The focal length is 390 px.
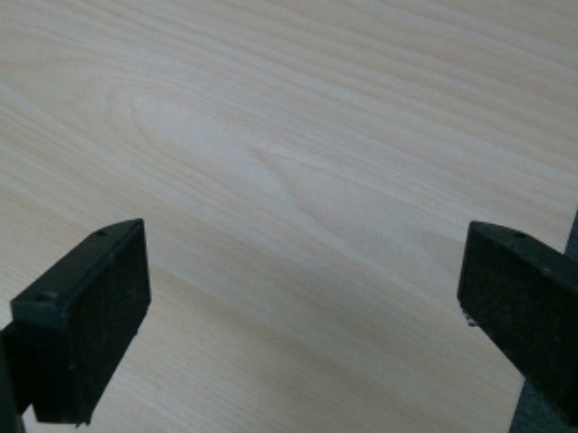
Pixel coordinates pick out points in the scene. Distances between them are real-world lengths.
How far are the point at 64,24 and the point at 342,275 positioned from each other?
0.671 feet

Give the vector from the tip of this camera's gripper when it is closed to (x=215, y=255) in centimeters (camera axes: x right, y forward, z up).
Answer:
(-3.6, 6.2, -1.1)

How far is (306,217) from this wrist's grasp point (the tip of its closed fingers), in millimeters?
67

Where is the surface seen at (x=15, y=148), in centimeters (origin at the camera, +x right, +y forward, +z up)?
(-13.9, 19.1, 3.4)

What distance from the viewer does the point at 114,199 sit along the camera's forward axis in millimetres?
183

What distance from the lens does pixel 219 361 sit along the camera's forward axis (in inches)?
6.36

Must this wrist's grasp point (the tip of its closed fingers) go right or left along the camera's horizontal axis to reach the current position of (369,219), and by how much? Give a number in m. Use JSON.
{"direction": "right", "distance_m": 0.033}

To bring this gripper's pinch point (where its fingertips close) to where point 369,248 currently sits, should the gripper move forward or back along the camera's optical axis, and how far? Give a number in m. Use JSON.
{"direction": "forward", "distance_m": 0.062}

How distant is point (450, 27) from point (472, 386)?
0.174 metres

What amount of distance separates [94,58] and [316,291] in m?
0.170

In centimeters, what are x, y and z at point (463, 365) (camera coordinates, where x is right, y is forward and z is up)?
(7.0, 16.1, -6.0)

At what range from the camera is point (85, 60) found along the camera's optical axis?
0.206m

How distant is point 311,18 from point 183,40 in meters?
0.070

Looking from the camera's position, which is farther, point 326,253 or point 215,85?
point 215,85

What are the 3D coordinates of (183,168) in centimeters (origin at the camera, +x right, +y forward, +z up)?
(-5.1, 18.7, 2.3)

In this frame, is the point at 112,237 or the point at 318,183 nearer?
the point at 112,237

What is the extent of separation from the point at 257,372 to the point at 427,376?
0.224 ft

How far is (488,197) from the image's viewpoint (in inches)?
7.12

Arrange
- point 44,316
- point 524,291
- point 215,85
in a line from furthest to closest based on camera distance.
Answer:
point 215,85 → point 524,291 → point 44,316

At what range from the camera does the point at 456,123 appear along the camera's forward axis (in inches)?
7.55

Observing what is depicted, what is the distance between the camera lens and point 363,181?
184mm

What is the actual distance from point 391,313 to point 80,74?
196mm

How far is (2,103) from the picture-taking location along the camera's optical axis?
0.199 m

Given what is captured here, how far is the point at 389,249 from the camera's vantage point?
17.5 cm

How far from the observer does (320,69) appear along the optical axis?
0.662 feet

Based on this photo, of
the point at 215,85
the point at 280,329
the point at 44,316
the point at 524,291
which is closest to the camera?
the point at 44,316

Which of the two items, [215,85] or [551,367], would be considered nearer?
[551,367]
